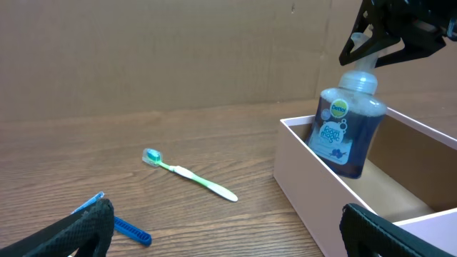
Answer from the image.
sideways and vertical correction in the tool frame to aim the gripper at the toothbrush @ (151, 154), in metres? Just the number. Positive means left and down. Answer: [0.132, 0.139]
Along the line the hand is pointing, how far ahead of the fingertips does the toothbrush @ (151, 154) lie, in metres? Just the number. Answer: 0.263
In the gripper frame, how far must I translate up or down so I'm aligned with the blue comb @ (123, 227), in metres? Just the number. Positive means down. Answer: 0.161
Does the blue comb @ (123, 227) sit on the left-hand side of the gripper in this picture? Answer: yes
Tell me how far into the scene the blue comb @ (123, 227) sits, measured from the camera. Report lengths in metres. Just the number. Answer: 0.284
